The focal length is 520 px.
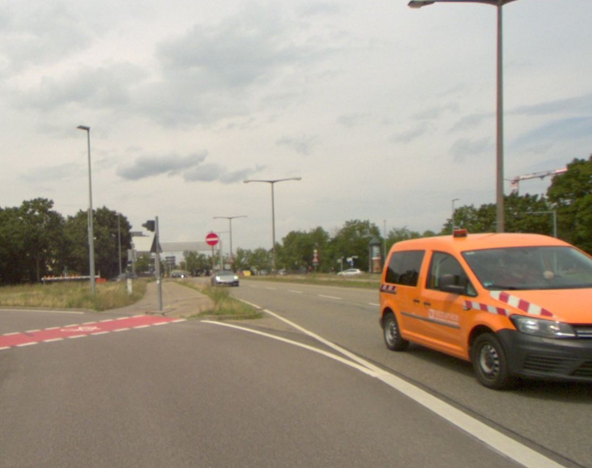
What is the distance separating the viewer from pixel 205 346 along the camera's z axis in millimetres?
11100

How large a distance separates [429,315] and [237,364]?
3.16 meters

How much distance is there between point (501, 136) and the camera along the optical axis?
20.5m

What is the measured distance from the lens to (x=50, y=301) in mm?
24643

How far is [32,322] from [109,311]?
140 inches

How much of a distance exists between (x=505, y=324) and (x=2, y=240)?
57915 millimetres

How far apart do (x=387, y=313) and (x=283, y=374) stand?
1970 millimetres

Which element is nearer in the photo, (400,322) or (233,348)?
(400,322)

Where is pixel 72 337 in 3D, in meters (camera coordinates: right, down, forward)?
(-5.94, 2.75, 12.70)

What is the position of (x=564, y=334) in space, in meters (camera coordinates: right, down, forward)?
(2.86, 1.20, 7.11)

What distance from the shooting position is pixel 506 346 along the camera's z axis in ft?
23.2

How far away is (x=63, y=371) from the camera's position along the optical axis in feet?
26.7

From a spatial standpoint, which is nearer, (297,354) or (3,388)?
(3,388)

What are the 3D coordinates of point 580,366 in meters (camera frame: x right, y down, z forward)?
(3.05, 1.57, 7.16)

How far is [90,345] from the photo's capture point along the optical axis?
36.9 feet

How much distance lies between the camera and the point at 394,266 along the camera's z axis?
9.24 metres

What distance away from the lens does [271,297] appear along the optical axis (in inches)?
1030

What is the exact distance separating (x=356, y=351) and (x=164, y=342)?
4.40 meters

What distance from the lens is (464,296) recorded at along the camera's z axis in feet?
30.0

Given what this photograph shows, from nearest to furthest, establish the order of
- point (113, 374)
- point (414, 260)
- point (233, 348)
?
point (113, 374) → point (414, 260) → point (233, 348)

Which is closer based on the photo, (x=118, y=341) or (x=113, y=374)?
(x=113, y=374)

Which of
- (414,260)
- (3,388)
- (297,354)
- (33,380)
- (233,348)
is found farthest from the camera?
(233,348)

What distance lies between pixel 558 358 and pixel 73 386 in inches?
243
